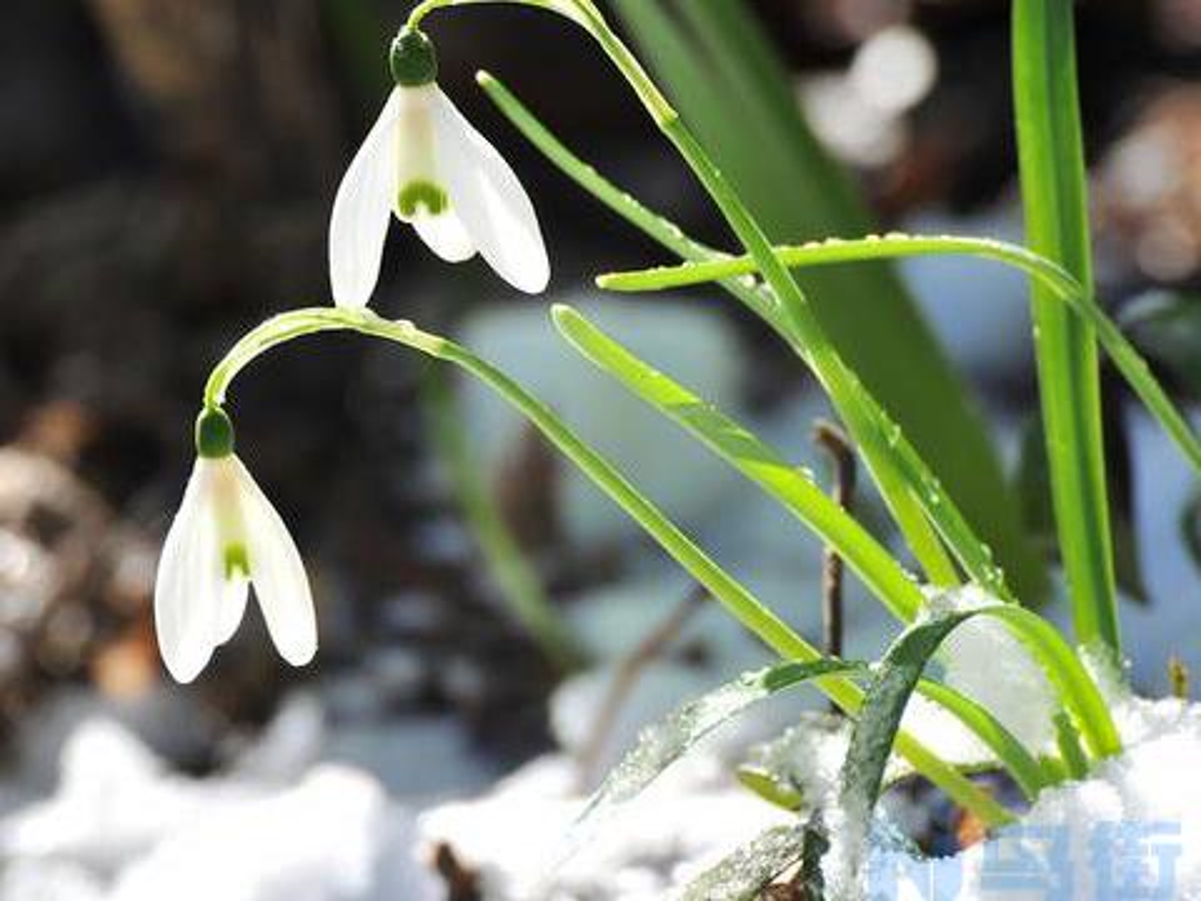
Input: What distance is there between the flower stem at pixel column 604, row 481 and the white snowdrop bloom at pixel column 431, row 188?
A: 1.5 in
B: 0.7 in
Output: A
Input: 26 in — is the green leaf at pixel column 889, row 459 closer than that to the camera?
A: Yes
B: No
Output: A
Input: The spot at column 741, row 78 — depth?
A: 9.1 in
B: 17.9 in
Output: B
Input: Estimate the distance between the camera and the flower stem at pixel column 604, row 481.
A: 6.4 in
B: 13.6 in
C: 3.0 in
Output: B
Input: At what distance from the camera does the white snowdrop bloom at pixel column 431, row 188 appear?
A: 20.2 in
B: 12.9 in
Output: B
